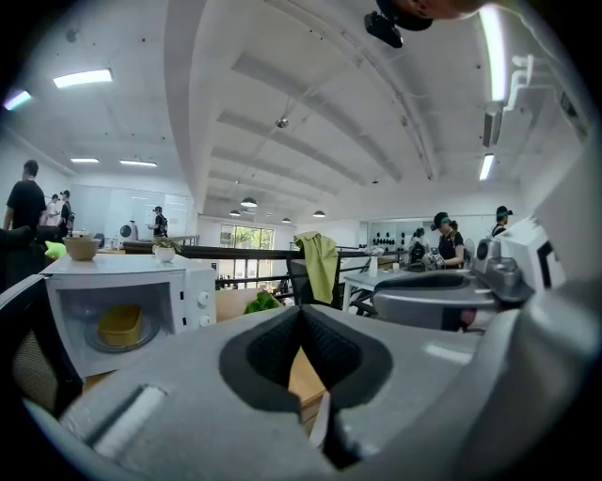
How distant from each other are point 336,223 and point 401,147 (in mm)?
3809

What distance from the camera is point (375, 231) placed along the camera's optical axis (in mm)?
5591

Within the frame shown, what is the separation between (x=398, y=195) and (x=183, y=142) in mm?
5806

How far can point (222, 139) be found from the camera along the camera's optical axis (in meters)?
3.088

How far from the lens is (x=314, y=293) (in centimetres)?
108.2

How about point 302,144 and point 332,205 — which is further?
point 332,205

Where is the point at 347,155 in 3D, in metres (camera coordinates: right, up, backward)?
(1.368, 2.381, -3.682)

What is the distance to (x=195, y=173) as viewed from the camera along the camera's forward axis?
2.123 meters

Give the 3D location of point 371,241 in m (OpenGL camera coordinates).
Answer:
(3.014, -0.183, -5.702)

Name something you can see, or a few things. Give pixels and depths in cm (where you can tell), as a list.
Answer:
- microwave [189, 283]: 30.8 cm
- yellow container [118, 326]

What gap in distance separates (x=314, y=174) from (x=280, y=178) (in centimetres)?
128.1

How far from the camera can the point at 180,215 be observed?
405.5 cm

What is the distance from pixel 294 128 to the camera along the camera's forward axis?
269.4 cm

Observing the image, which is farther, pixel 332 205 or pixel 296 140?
pixel 332 205

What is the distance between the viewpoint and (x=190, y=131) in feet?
3.542

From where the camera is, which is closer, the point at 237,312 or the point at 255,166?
the point at 237,312

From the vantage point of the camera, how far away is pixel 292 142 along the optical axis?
3318 millimetres

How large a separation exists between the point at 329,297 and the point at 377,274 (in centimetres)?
81.7
